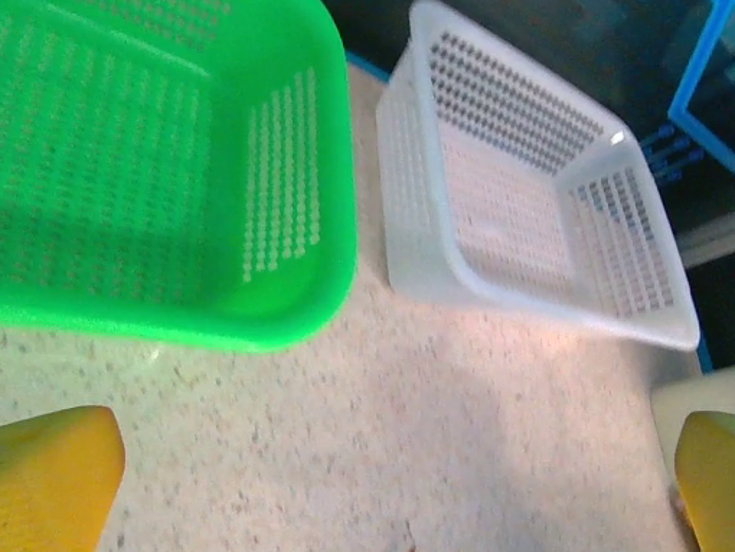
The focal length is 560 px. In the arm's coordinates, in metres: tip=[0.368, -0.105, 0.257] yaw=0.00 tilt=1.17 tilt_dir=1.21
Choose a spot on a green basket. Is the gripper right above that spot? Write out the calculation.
Green basket: pixel (144, 105)
Spot straight below the gripper: (52, 528)
Error right in the image ≈ -0.021 m, after correcting for the viewing angle (in raw pixels, the point is right of the landing spot)
Error up in the image ≈ 0.246 m
Image right, in the arm's axes = (cos(yaw), sin(yaw)) = (cos(0.00), sin(0.00)) = (1.000, 0.000)
Image up, in the arm's axes = (-sin(yaw), cos(yaw)) = (0.000, 1.000)
Move = error right × image right + error up × image up = -0.021 × (1.000, 0.000) + 0.246 × (0.000, 1.000) = (-0.021, 0.246) m
New position = tip + move = (0.368, -0.105) + (-0.021, 0.246) = (0.347, 0.141) m
Distance to move = √((-0.021)² + 0.246²) = 0.247 m
Lined up (within 0.02 m)? 0.247 ≥ 0.02, so no
